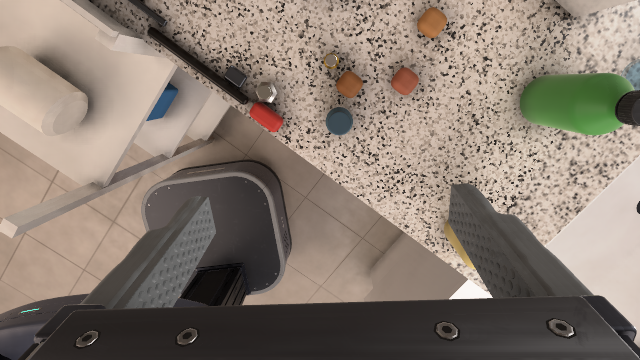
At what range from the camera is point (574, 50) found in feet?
1.594

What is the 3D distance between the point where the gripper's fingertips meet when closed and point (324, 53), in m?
0.391

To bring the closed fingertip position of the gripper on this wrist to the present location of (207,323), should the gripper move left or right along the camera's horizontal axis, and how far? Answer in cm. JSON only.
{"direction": "left", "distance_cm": 2.7}

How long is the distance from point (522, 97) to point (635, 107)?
171mm

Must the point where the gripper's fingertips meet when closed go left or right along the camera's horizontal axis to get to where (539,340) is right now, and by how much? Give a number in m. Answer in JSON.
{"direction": "right", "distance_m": 0.035}

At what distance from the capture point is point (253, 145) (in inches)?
55.11

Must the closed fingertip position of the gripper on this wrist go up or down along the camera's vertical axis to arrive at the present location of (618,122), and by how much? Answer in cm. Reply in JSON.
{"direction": "up", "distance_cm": 7.5}

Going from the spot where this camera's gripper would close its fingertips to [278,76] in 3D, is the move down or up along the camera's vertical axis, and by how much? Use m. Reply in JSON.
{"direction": "up", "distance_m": 0.166}

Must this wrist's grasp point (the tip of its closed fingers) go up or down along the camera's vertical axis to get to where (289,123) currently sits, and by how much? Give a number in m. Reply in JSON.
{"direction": "up", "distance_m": 0.100}

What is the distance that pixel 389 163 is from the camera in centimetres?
54.1

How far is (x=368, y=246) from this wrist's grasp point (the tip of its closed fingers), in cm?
137.5

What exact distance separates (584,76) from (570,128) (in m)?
0.060

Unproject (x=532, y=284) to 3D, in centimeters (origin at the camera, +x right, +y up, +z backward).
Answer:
(5.7, -2.8, -9.4)

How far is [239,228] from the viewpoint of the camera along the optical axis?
4.020 ft

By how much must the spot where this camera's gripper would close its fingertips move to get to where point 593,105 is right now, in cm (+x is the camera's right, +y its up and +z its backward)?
(29.1, 9.4, -21.2)

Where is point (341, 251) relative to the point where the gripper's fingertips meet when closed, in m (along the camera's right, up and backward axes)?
(0.089, -0.296, -1.344)

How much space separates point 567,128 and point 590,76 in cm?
6.3

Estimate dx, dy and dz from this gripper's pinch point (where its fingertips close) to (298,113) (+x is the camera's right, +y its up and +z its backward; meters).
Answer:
(-0.037, 0.114, -0.363)

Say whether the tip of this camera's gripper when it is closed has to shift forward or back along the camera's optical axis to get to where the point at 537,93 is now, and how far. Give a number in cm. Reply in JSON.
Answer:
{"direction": "forward", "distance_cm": 29.8}

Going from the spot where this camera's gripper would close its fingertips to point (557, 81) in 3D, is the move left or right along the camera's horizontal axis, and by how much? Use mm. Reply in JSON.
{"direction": "right", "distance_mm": 293}
